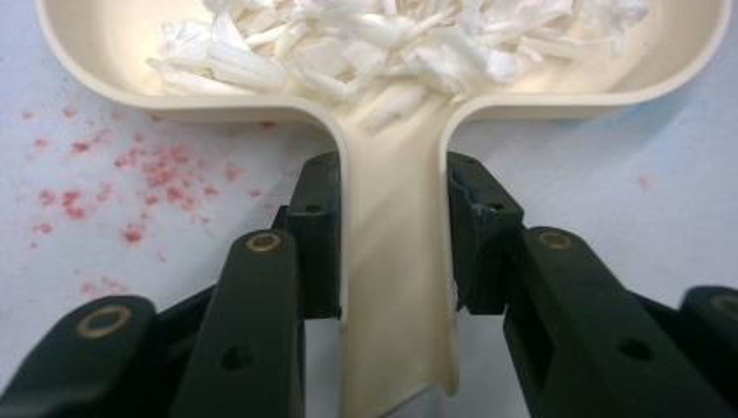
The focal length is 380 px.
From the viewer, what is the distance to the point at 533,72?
0.106 meters

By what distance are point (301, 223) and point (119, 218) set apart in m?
0.070

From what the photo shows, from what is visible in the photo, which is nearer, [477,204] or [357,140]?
[477,204]

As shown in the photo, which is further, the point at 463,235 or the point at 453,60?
the point at 453,60

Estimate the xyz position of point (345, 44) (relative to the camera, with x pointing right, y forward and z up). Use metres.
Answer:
(-0.007, 0.103, 0.045)

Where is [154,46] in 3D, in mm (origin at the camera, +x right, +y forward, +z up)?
(-62, 107, 47)

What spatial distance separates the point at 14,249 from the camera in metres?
0.109

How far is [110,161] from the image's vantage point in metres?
0.111

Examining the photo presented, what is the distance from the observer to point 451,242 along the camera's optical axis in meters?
0.091

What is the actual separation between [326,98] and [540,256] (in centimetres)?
6.8

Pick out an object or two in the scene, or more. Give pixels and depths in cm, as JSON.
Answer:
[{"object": "shreds", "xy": [409, 47], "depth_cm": 10.3}]

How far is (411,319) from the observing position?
0.099 metres

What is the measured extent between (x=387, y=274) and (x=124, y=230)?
3.04 inches

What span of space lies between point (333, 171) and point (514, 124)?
5.6 centimetres

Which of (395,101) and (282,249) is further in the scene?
(395,101)

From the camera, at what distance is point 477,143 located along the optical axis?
105 mm

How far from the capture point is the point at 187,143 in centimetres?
11.1

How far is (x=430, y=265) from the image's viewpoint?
0.100m
